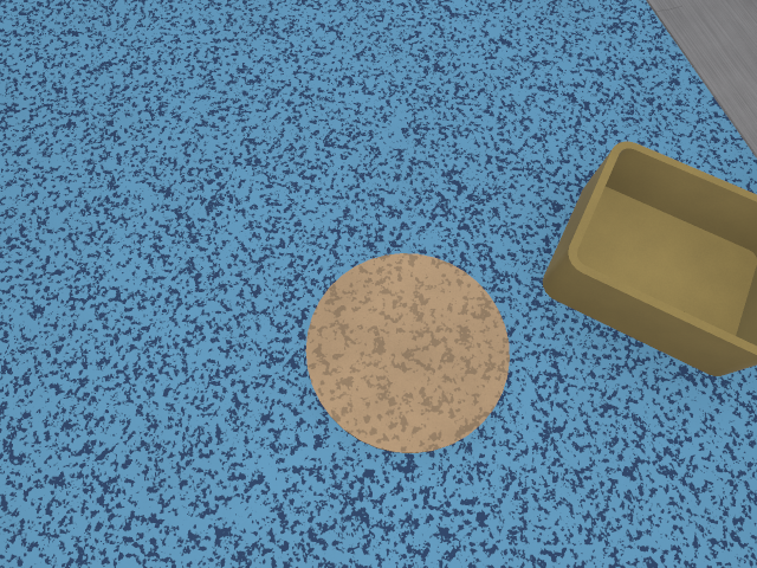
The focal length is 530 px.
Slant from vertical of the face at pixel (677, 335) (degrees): 0
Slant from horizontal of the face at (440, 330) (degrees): 0
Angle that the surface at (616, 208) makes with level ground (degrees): 0
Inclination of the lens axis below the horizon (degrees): 69
